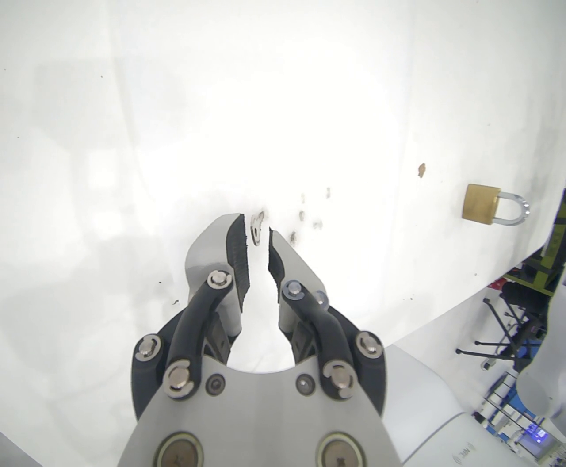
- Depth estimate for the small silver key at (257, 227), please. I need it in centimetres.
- 15.5 cm.
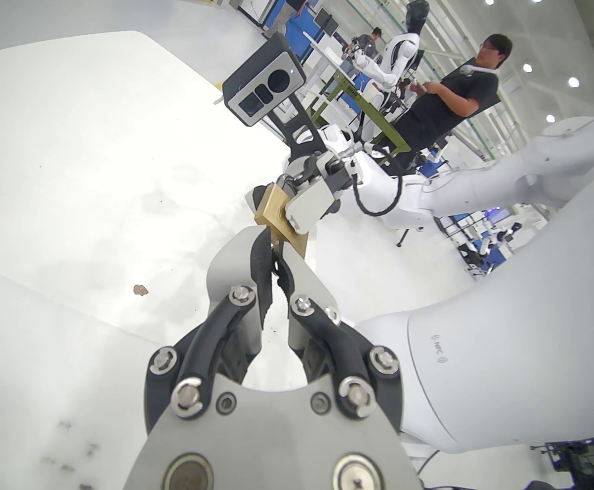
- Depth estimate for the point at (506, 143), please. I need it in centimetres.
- 393.7 cm.
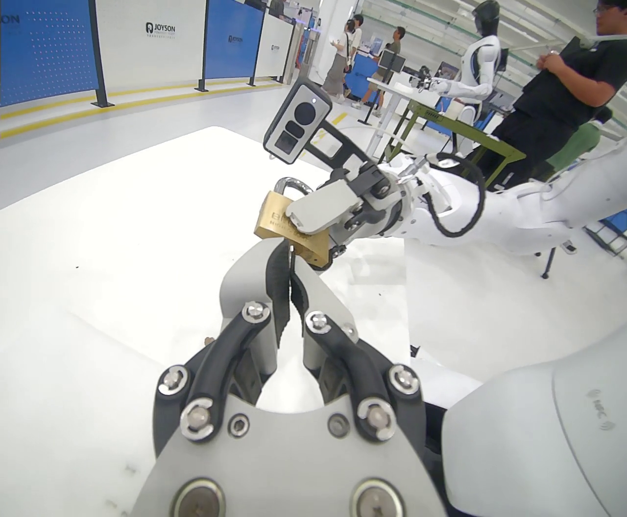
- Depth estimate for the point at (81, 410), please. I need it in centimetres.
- 17.9 cm.
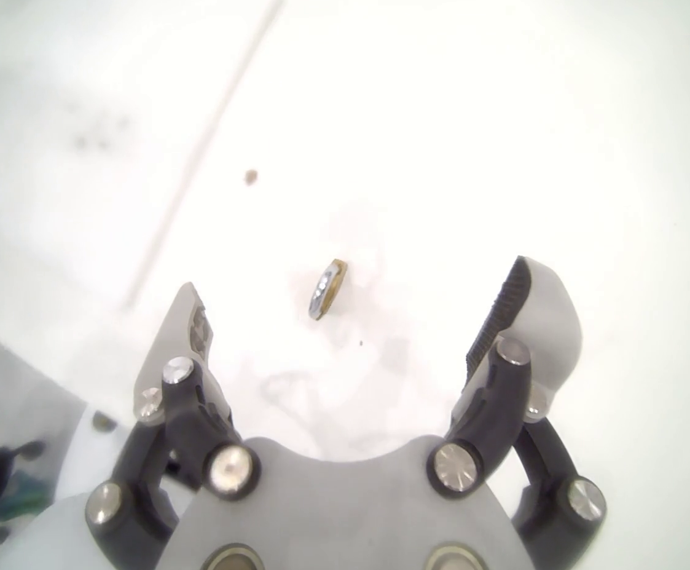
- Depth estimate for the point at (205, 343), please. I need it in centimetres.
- 10.7 cm.
